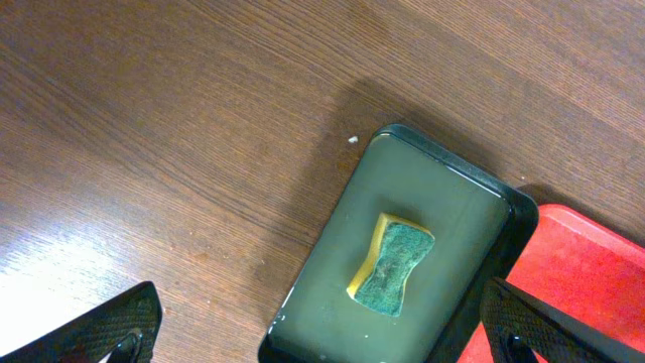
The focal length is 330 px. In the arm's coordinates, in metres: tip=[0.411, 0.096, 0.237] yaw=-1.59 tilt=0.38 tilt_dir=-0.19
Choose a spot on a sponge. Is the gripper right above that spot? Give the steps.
Sponge: at (401, 245)
Going straight down, the gripper lands at: (305, 195)
Gap right in the image ≈ 0.095 m
Gap up in the image ≈ -0.046 m
Image right, in the arm's axes = (cos(yaw), sin(yaw)) = (cos(-1.59), sin(-1.59)) = (-0.019, -1.000)
Image up, in the arm's axes = (-sin(yaw), cos(yaw)) = (1.000, -0.019)
Move = gap right × image right + gap up × image up = 0.095 × (-0.019, -1.000) + (-0.046) × (1.000, -0.019) = (-0.048, -0.094) m
New position = tip + move = (0.411, 0.096) + (-0.048, -0.094) = (0.363, 0.002) m
Distance to move = √((-0.048)² + (-0.094)²) = 0.106 m
Lined up (within 0.02 m)? 0.106 ≥ 0.02, so no
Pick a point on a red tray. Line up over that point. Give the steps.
Red tray: at (578, 268)
Going straight down, the gripper lands at: (305, 195)
Gap right in the image ≈ 0.313 m
Gap up in the image ≈ -0.083 m
Image right, in the arm's axes = (cos(yaw), sin(yaw)) = (cos(-1.59), sin(-1.59)) = (-0.019, -1.000)
Image up, in the arm's axes = (-sin(yaw), cos(yaw)) = (1.000, -0.019)
Move = gap right × image right + gap up × image up = 0.313 × (-0.019, -1.000) + (-0.083) × (1.000, -0.019) = (-0.089, -0.311) m
New position = tip + move = (0.411, 0.096) + (-0.089, -0.311) = (0.322, -0.215) m
Distance to move = √((-0.089)² + (-0.311)²) = 0.323 m
Lined up before the move (within 0.02 m)? 0.323 ≥ 0.02, so no
